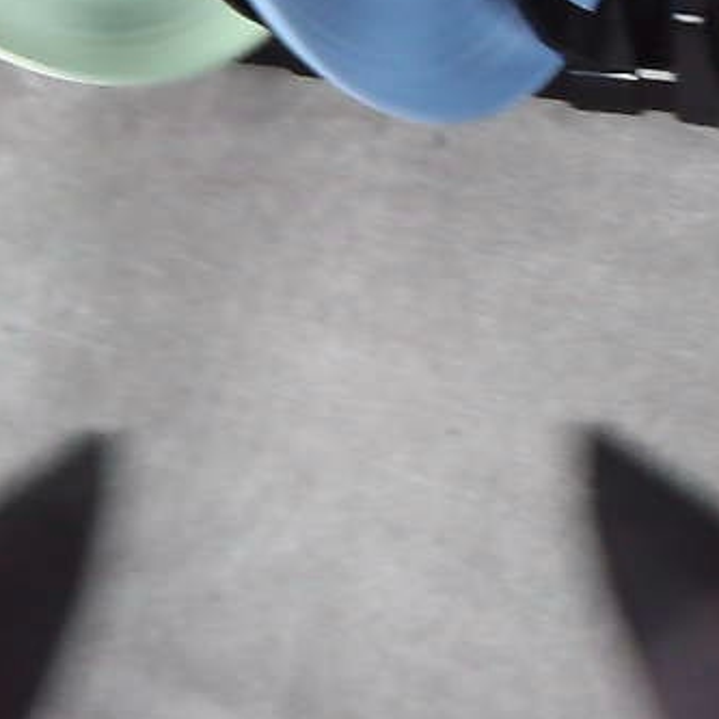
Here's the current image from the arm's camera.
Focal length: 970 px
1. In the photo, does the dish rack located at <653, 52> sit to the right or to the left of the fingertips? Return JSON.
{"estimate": "right"}
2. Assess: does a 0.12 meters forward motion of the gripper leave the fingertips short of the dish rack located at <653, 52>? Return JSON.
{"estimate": true}
